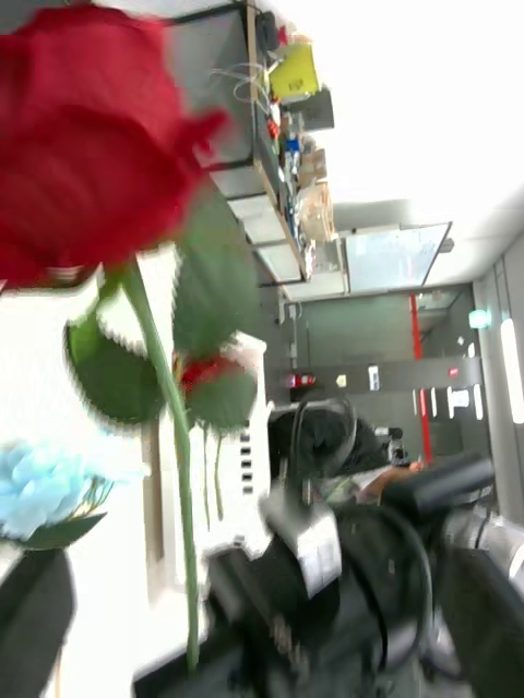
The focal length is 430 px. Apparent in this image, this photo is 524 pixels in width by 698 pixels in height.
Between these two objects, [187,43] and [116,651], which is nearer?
[116,651]

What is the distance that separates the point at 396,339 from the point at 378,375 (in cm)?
52.7

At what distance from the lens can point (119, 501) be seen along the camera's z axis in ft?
1.708

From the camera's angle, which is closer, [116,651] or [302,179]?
[116,651]

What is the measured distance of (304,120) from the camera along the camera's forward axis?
2.372 m

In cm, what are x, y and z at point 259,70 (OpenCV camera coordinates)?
(-0.2, -119.4, 181.1)

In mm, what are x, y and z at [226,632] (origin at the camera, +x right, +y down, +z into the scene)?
(-17, 148, 221)

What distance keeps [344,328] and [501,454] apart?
2409 millimetres

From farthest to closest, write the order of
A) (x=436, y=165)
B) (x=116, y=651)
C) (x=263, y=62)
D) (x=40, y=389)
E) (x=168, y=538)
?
1. (x=436, y=165)
2. (x=263, y=62)
3. (x=168, y=538)
4. (x=116, y=651)
5. (x=40, y=389)

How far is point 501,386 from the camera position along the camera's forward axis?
5.128 meters

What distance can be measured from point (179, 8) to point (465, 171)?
2279 millimetres

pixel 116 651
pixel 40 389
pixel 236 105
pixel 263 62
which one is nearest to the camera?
pixel 40 389

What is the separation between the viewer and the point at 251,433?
0.826 m

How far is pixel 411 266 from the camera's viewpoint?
460.8cm

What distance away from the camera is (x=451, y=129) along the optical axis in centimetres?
266.4

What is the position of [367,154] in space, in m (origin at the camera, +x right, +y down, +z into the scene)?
(0.729, -1.326, 2.886)

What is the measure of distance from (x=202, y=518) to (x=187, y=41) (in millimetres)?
2153

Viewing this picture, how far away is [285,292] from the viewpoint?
5.441 meters

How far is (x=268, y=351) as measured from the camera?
463.4 centimetres

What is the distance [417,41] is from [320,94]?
505mm

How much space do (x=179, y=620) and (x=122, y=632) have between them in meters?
0.168

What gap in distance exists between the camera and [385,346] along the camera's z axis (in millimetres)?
5542

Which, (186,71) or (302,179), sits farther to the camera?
(302,179)
